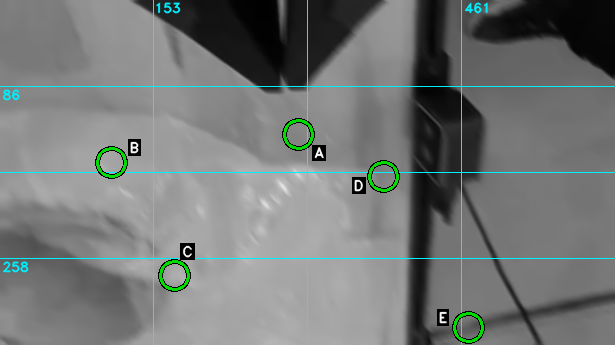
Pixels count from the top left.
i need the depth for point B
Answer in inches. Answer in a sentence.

The camera is separated from point B by 8.1 in.

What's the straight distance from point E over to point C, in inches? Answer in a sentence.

Measured point to point, point E and point C are 74.6 in apart.

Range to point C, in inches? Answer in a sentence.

Point C has a depth from the camera of 7.6 in.

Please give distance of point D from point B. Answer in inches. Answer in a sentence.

From point D to point B it is 7.5 in.

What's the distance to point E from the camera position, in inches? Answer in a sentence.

The range from the camera to point E is 72.8 in.

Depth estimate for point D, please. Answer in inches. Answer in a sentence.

Point D sits 13.0 in from the camera.

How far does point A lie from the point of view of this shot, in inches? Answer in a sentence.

Point A appears at a camera distance of 11.7 in.

